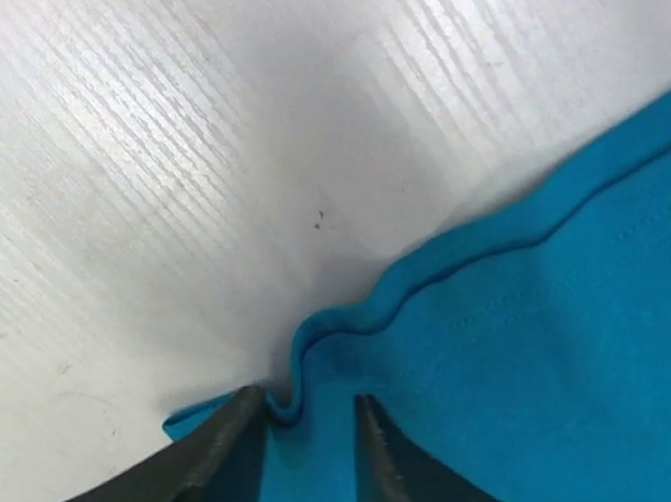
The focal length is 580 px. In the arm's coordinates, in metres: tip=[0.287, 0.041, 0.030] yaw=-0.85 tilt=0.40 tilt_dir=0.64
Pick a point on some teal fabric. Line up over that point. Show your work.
Teal fabric: at (588, 347)
Spot straight below the gripper: (308, 381)
Error right in the picture: about 0.076 m
Error up in the picture: about 0.009 m
Picture right, in the arm's axes = (cos(yaw), sin(yaw)) = (cos(-0.85), sin(-0.85)) = (0.660, -0.751)
Picture up, in the arm's axes = (-sin(yaw), cos(yaw)) = (0.751, 0.660)
Move = error right * picture right + error up * picture up = 0.076 * (0.660, -0.751) + 0.009 * (0.751, 0.660) = (0.057, -0.051) m
New position = tip + move = (0.287, 0.041) + (0.057, -0.051) = (0.344, -0.010) m
Length of the move = sqrt(0.057^2 + (-0.051)^2) = 0.076 m
Lined up to begin with (within 0.02 m)? 0.076 >= 0.02, so no
